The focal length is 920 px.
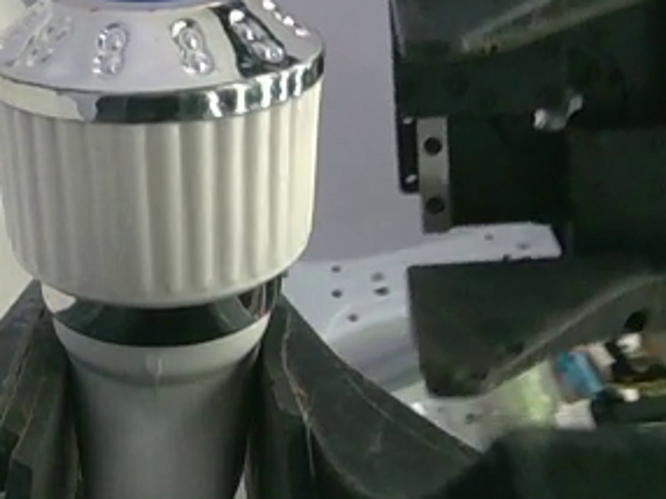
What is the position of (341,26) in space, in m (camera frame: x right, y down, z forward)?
(0.007, -0.197, 0.810)

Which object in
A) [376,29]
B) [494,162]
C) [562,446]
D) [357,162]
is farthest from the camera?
[357,162]

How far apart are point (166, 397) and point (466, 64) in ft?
0.646

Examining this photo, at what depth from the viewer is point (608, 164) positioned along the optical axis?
0.277m

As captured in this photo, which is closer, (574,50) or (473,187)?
(574,50)

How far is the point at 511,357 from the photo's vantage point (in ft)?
0.781

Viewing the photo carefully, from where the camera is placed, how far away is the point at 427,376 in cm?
23.3

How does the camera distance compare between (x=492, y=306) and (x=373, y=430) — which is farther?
(x=492, y=306)

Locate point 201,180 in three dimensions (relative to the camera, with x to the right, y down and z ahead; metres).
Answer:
(-0.013, -0.007, 0.092)

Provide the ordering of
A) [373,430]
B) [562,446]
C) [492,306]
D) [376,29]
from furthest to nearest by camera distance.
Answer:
1. [376,29]
2. [492,306]
3. [373,430]
4. [562,446]

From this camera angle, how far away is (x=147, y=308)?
0.098 m

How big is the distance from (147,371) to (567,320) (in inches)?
6.59

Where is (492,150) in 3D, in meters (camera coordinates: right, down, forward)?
(0.048, -0.031, 0.294)

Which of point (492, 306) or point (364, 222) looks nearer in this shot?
point (492, 306)

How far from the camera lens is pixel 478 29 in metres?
0.200

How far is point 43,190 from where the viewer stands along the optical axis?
9.2 centimetres

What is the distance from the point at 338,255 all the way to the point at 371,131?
0.441 feet

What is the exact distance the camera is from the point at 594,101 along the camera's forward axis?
0.284m

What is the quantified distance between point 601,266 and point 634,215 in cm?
2.0

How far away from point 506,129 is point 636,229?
4.7 cm

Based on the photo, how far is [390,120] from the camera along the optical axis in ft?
2.776

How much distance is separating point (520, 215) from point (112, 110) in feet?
0.759

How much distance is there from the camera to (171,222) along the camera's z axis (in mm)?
92
